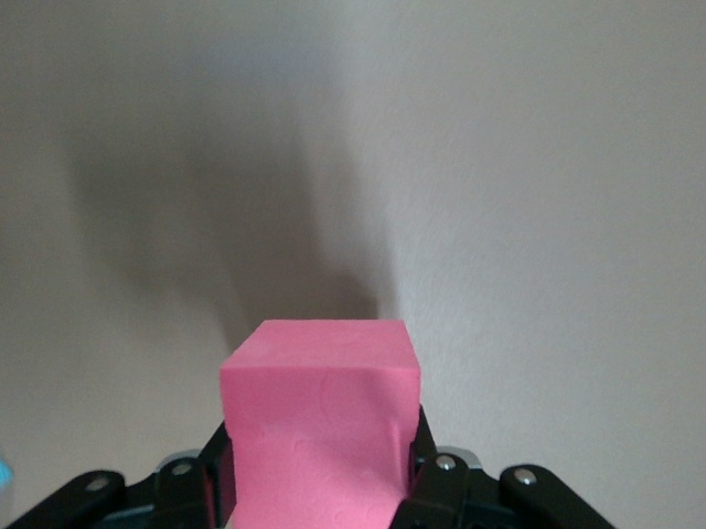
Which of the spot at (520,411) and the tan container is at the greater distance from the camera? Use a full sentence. I don't see the tan container anywhere in the frame.
Estimate how far the spot at (307,86) lies from the spot at (565,57) in the physical scene. Tell me briefly. It's about 126 millimeters.
Quick one: depth of the red block? Tell me briefly. 124 millimeters, roughly.
what is distance of the spot at (532,112) to the camera
Tell me briefly. 208 millimeters or so.
